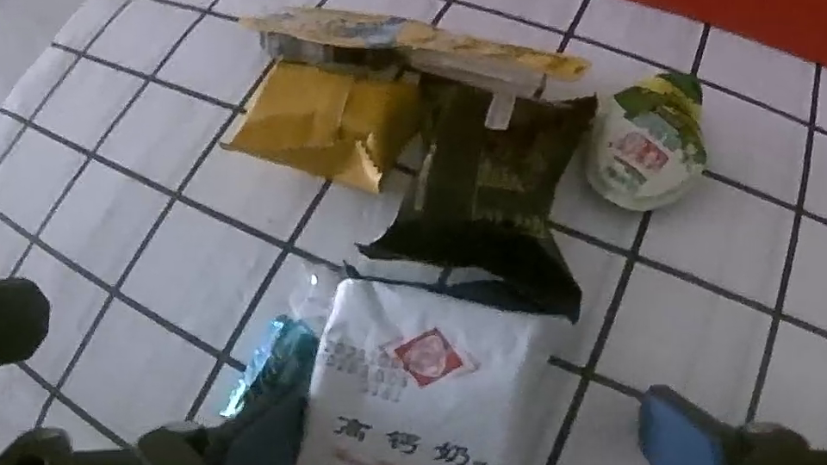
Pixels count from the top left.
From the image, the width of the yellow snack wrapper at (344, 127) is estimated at 0.032 meters.
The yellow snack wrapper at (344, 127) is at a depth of 0.181 meters.
